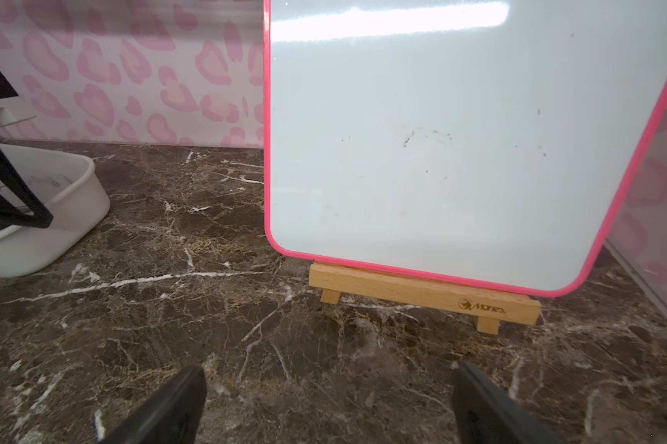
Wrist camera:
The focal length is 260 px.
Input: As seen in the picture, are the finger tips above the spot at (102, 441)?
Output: yes
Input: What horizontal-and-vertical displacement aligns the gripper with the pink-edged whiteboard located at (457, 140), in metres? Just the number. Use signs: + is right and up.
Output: +0.101, +0.058
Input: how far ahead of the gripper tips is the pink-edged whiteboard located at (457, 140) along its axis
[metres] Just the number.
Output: 0.146
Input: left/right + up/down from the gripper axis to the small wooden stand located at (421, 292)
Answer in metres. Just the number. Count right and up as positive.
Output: +0.082, -0.055
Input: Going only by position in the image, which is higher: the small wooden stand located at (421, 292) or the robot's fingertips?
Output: the small wooden stand located at (421, 292)
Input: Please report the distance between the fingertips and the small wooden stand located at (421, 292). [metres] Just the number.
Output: 0.151
